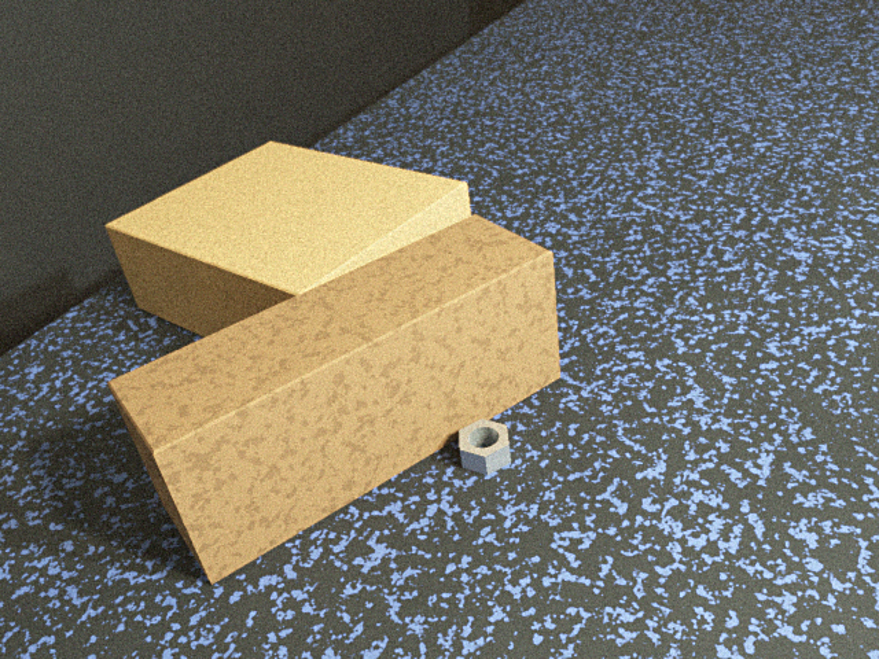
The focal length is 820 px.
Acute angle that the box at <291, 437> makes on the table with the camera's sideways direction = 36°
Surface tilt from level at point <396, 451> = 90°
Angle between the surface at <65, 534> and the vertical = 90°
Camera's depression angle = 34°
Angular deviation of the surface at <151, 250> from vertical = 1°
